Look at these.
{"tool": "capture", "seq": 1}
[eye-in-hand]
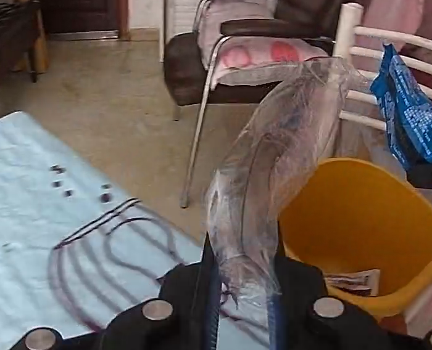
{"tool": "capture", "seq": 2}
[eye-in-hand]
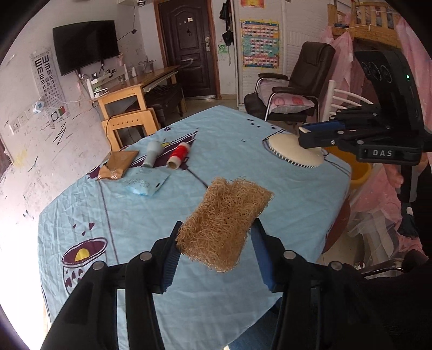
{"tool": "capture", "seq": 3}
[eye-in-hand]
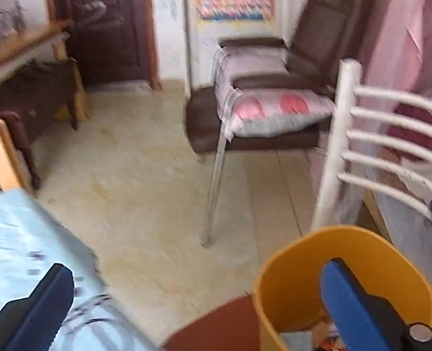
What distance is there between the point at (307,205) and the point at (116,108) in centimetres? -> 162.0
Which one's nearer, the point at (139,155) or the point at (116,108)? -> point at (139,155)
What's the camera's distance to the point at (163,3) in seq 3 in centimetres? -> 224.9
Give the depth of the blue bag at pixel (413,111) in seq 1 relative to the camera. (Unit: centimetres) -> 24.0
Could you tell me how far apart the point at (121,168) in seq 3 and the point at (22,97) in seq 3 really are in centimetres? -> 65.0
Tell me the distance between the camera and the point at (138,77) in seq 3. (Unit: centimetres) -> 265.2
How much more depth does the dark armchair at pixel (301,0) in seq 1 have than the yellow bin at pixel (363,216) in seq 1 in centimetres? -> 65.5
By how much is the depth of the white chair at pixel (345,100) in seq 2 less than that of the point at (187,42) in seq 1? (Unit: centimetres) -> 94.9
